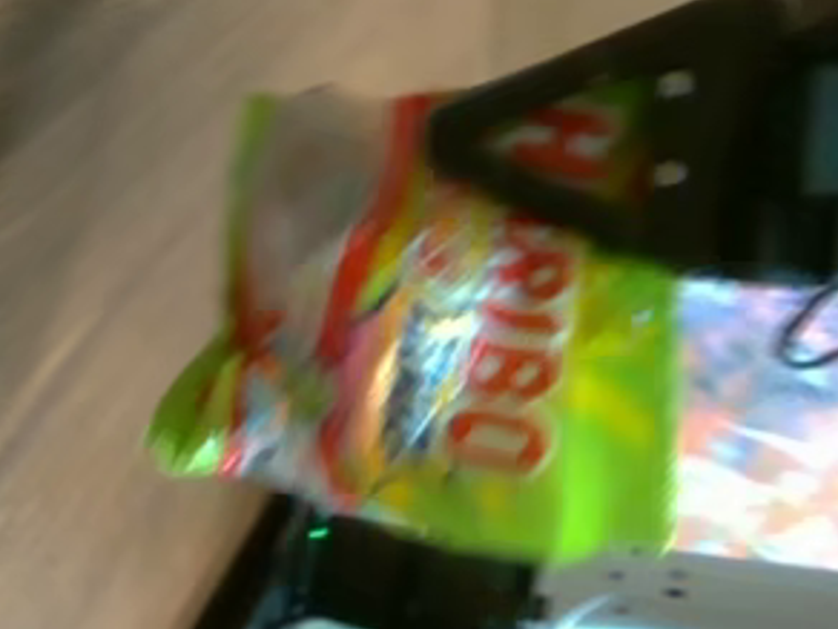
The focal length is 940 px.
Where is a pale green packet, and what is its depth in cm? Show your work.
Position in the image: (431, 380)
Endpoints: (231, 264), (676, 386)
Span in the image = √((676 - 231)² + (386 - 264)²) = 461 px
True span ≈ 12.0 cm
Depth = focal length · true span / span in the image = 940 · 12.0 / 461 = 24.5 cm
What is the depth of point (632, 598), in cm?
44.2
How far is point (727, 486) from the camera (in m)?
1.123
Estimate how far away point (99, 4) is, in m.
0.317
